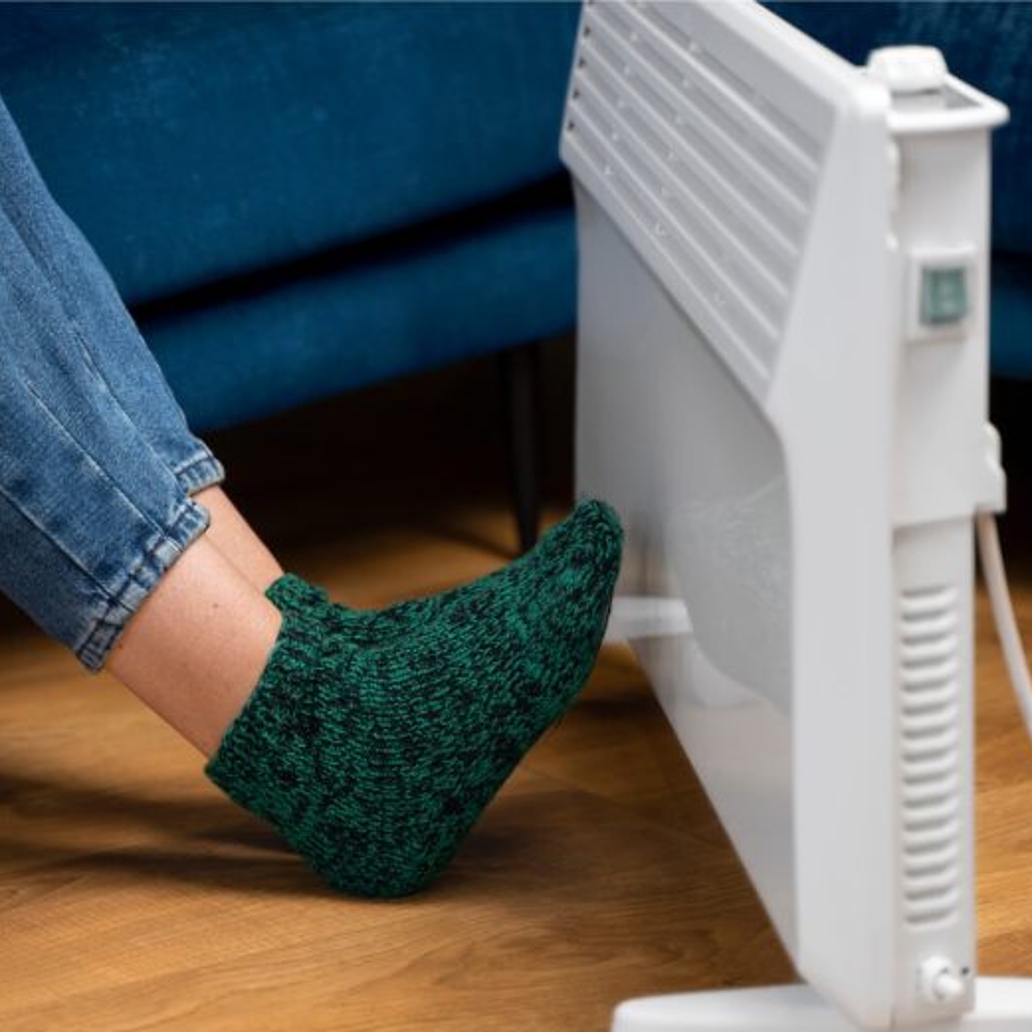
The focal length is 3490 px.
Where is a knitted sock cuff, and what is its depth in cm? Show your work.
Position in the image: (276, 722)
Edge pixels: (248, 809), (300, 583)
Span in pixels = sqrt((300 - 248)**2 + (809 - 583)**2) = 232 px
Actual span ~ 11.7 cm
Distance = focal length * actual span / span in pixels = 3490 * 11.7 / 232 = 176.0 cm
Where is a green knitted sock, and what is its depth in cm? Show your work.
Position in the image: (416, 714)
Edge pixels: (270, 825), (620, 535)
Span in pixels = sqrt((620 - 270)**2 + (825 - 535)**2) = 455 px
Actual span ~ 22.8 cm
Distance = focal length * actual span / span in pixels = 3490 * 22.8 / 455 = 174.9 cm
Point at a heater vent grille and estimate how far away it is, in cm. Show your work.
Position in the image: (931, 757)
Edge pixels: (928, 591), (931, 928)
Span in pixels = sqrt((931 - 928)**2 + (928 - 591)**2) = 337 px
Actual span ~ 14.2 cm
Distance = focal length * actual span / span in pixels = 3490 * 14.2 / 337 = 147.1 cm
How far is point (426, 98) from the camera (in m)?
2.08
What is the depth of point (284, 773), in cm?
176.2
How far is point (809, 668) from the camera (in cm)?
147.9
